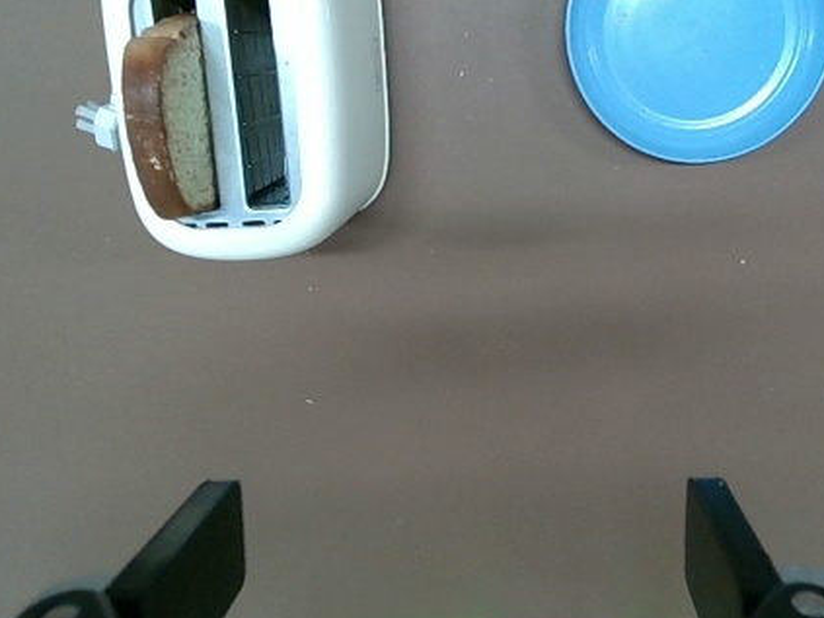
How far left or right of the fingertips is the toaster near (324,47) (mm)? 97 mm left
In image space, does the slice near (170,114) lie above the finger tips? yes
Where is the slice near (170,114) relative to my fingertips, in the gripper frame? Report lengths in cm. 16.7 cm left, 9.1 cm up, 23.0 cm forward
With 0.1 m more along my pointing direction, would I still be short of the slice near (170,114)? yes
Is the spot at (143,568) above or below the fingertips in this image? below
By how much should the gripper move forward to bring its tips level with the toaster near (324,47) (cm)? 27.3 cm
